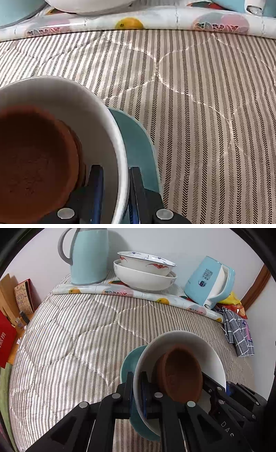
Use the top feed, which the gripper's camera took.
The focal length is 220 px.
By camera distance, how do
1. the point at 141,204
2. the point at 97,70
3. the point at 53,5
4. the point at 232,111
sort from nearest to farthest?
the point at 141,204 → the point at 232,111 → the point at 97,70 → the point at 53,5

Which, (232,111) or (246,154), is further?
(232,111)

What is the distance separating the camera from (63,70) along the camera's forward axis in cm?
25.1

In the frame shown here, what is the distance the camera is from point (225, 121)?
0.198 metres

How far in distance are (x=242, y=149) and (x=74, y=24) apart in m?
0.261

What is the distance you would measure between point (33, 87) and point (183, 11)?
223 mm

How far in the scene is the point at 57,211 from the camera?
0.074 m

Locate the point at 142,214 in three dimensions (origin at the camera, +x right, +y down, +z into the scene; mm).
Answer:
(3, 40, 77)

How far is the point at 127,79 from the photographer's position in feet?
0.775

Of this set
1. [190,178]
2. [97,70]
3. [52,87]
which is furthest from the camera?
[97,70]

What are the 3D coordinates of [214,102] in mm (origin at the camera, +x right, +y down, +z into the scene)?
(78, -9, 211)

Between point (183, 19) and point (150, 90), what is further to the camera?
point (183, 19)

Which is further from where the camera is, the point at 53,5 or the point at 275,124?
the point at 53,5

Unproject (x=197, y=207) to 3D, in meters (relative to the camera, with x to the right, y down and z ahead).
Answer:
(0.049, 0.075, 0.157)

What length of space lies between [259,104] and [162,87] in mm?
108

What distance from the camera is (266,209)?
5.84 inches

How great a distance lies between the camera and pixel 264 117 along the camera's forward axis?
0.644 feet

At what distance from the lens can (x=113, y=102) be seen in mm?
219

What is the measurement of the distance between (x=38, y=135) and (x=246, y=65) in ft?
0.779

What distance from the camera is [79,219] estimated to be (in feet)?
0.239

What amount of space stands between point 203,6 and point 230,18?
0.269 ft

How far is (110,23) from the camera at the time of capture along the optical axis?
0.273m

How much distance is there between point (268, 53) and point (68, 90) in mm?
262
